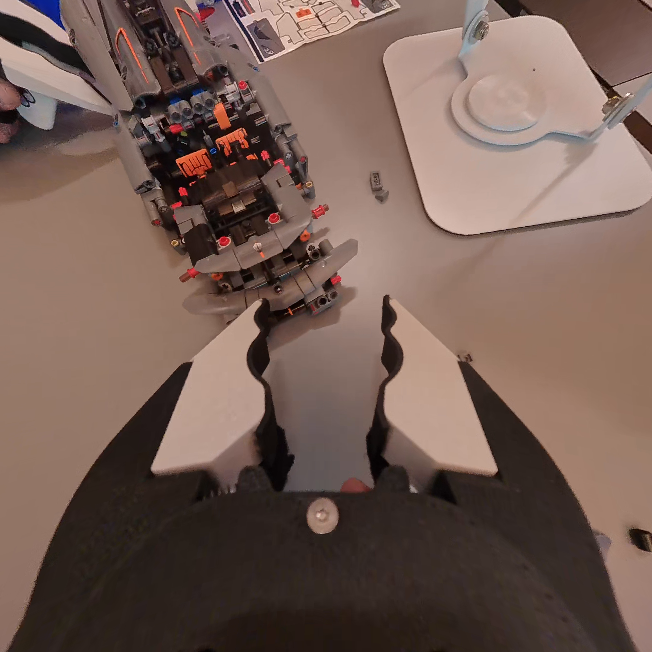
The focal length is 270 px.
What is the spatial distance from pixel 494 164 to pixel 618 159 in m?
0.090

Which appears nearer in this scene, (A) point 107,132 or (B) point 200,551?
(B) point 200,551

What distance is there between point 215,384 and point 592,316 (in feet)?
0.762

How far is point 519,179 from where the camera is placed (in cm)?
21.2

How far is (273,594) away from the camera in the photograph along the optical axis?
4.1cm

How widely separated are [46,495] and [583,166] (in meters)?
0.440

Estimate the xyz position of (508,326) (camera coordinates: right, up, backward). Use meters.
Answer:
(0.122, 0.000, -0.183)

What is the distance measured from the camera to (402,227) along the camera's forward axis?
211 mm

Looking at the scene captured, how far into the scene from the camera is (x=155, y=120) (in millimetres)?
169

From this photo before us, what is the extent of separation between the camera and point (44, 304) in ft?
0.700

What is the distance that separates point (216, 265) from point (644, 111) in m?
0.362

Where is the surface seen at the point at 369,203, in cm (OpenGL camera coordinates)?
(3.5, 9.8, -22.0)

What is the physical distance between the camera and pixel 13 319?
0.211 meters

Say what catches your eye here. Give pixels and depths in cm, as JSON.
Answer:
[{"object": "car", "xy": [225, 169], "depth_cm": 17.7}]

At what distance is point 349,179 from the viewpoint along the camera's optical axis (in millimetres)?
228

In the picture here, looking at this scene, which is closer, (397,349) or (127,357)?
(397,349)

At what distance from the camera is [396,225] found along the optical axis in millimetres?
212

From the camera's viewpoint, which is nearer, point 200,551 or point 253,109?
point 200,551
